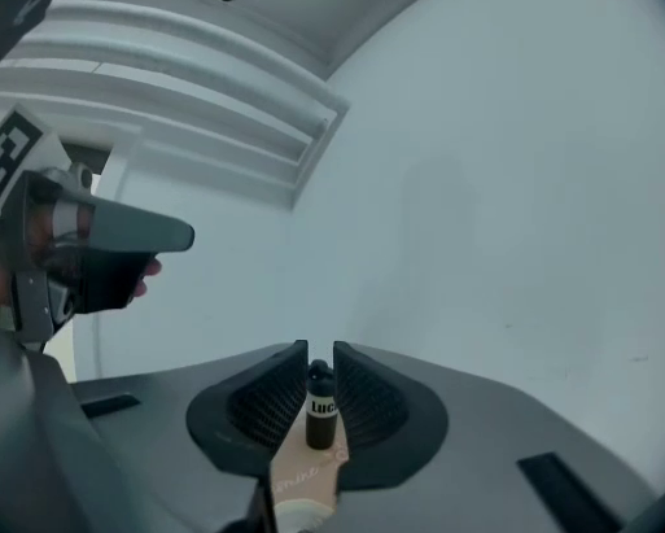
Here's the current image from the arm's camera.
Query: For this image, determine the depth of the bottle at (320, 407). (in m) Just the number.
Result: 0.381
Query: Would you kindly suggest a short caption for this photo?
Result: Gripper view beside a pale wall
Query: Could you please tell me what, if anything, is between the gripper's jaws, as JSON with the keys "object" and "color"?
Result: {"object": "small bottle-like container", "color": "black with a pale label band"}
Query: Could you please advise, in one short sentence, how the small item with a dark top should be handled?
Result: Grip it gently but firmly around its sides and keep it upright.
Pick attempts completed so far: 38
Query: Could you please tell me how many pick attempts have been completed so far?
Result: 38 pick attempts
